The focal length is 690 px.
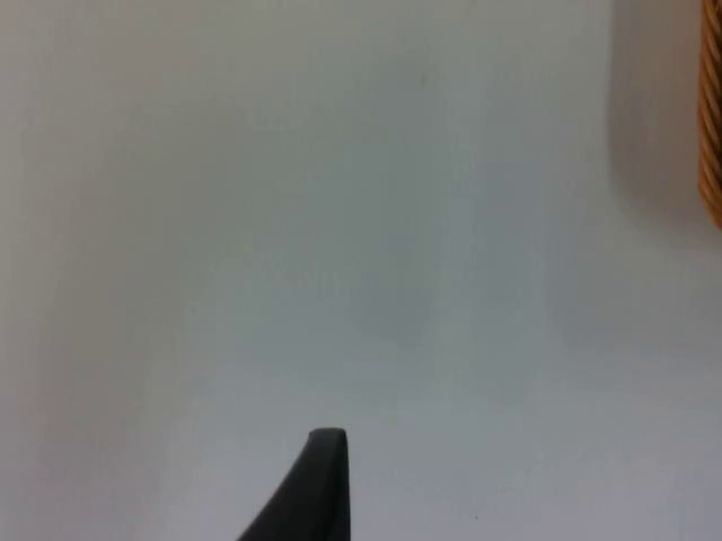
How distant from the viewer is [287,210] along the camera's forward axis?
0.353 meters

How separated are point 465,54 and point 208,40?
0.438 ft

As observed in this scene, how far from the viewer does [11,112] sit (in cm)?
36.2

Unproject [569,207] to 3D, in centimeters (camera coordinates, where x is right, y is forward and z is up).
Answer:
(10.2, 34.8, 3.8)

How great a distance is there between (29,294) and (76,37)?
0.136 metres

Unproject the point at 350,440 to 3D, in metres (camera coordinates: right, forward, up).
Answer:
(-0.007, 0.341, -0.077)

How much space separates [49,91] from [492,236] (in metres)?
0.241

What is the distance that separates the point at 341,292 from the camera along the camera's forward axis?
1.141ft

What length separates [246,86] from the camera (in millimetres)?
360

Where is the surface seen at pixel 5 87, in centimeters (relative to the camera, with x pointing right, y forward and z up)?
(-18.8, 36.3, 10.2)

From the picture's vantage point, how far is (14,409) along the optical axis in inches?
13.65

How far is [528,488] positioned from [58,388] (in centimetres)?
23.6

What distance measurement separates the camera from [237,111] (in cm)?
35.9

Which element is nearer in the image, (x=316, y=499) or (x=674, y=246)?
(x=316, y=499)

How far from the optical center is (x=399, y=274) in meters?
0.348

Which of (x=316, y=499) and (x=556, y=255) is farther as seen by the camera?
(x=556, y=255)

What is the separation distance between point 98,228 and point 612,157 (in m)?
0.262

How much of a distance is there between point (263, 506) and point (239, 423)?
26.2cm

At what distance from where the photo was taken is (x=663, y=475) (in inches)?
13.15

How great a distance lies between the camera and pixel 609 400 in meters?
0.338
